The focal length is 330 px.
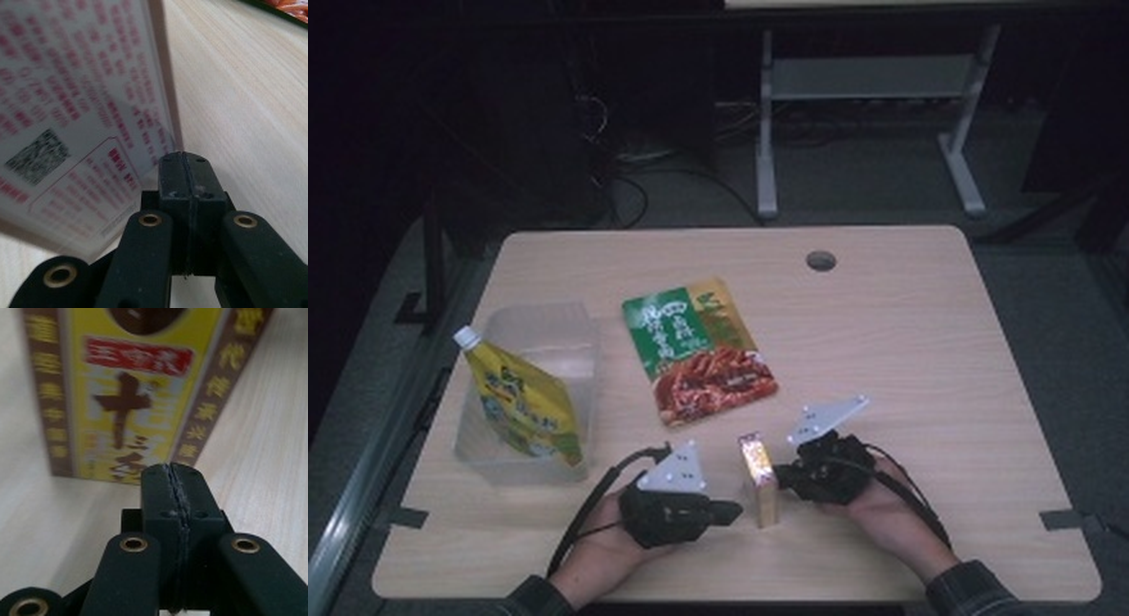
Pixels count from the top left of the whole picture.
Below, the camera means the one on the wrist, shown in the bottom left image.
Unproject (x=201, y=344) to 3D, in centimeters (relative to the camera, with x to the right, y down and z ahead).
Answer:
(1.2, -3.0, 8.7)

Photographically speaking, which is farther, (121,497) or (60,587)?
(121,497)

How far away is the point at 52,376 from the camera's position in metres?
0.10

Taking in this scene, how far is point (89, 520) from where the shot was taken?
0.445ft

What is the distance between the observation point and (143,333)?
8.5 cm

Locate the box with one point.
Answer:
[137, 371]

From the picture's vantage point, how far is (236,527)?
14.6 cm

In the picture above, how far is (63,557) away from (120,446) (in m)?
0.05

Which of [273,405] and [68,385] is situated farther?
[273,405]

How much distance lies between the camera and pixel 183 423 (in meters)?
0.11

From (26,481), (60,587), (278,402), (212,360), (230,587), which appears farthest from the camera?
(278,402)

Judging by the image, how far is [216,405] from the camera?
4.14 inches

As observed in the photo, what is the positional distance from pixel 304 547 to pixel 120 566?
11.1 cm

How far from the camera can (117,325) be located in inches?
3.29

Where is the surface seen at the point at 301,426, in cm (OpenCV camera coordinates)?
(8.2, -1.9, 18.9)

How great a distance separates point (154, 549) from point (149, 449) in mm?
46

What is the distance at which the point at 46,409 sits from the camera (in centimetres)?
11.0

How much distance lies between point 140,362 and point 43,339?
26 millimetres
